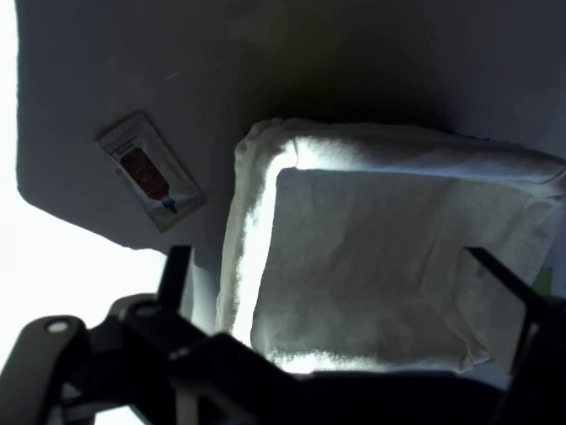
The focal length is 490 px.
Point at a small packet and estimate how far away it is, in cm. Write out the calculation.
Pixel: (167, 192)
Edges: (118, 125), (184, 217)
Size in pixels = sqrt((184 - 118)**2 + (217 - 125)**2) = 113 px
True size ~ 7.4 cm
Depth = focal length * true size / size in pixels = 490 * 7.4 / 113 = 32.1 cm
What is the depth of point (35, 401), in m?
0.086
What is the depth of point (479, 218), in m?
0.314
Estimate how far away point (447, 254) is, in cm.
33.8
